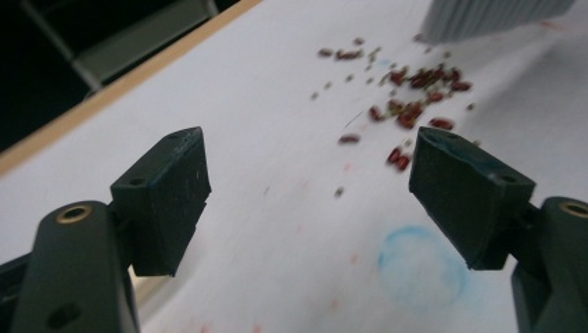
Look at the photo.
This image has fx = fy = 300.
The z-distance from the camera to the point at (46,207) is 10.8 inches.
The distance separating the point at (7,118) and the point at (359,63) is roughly 67.0 inches.
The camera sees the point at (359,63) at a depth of 12.3 inches.
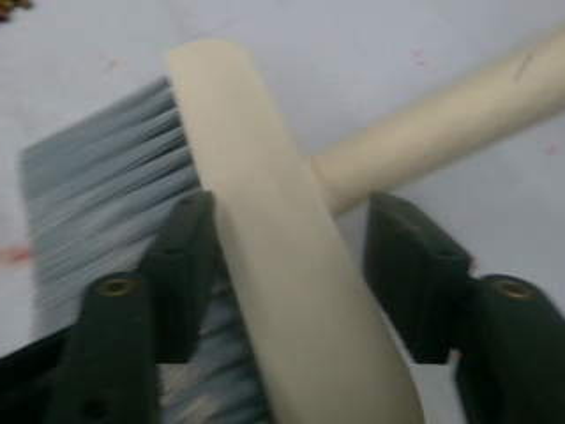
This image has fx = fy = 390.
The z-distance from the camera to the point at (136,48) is 6.8 inches.
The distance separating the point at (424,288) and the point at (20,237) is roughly 5.4 inches.
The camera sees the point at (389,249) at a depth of 3.5 inches.
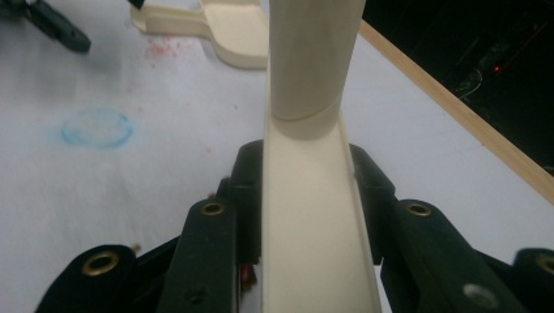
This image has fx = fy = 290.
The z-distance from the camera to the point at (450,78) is 58.7 inches.
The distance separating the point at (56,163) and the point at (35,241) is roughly 2.2 inches.
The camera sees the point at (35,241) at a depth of 6.2 inches.
